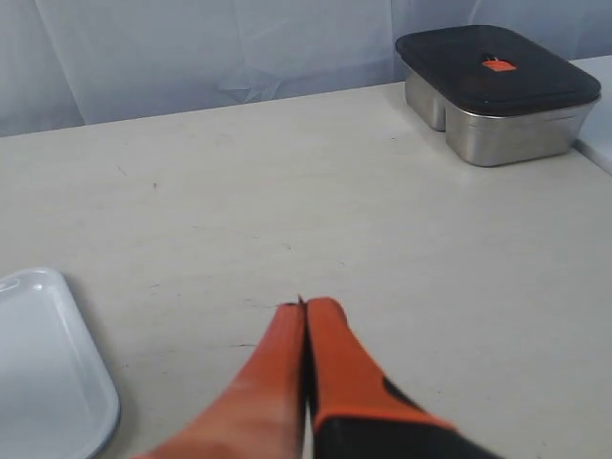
| the dark lid at (498, 90) camera range | 18.1 in |
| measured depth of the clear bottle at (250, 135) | Not found |
| distance from the spot at pixel (324, 328) to the spot at pixel (48, 326) | 12.5 in |
| tray pixel | (46, 374) |
